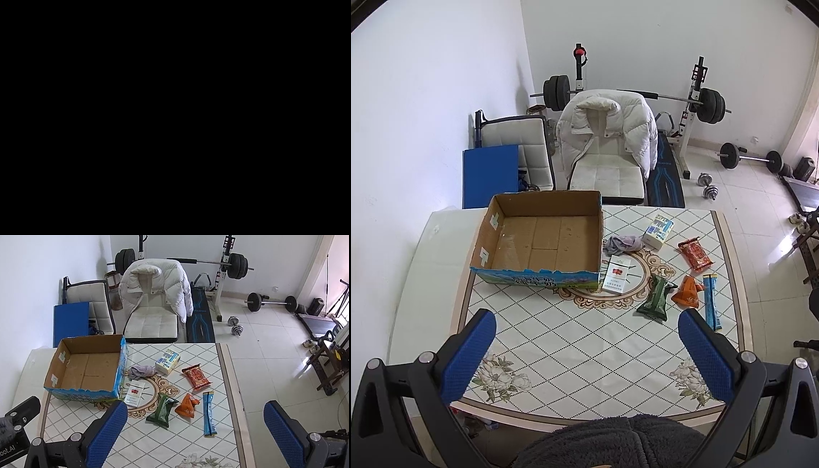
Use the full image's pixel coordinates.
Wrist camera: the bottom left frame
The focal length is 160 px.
the white tissue pack at <167, 362> distance to camera - 0.636 m
camera-nearest of the red snack bag at <197, 377> and the green packet at <161, 411> - The green packet
3D dist the white tissue pack at <167, 362> to the red-and-white flat pack at <135, 391> - 0.171 m
